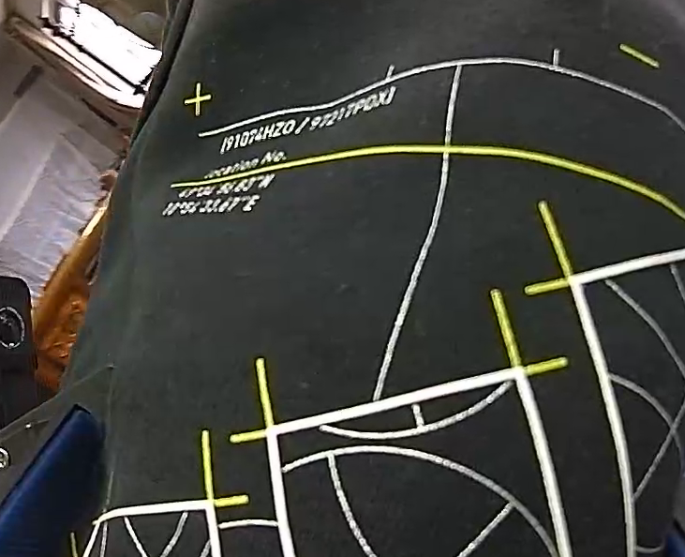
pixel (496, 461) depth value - 7 cm
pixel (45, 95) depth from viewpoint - 402 cm
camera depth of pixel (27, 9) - 326 cm
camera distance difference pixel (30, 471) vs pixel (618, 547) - 2 cm
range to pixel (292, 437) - 7 cm
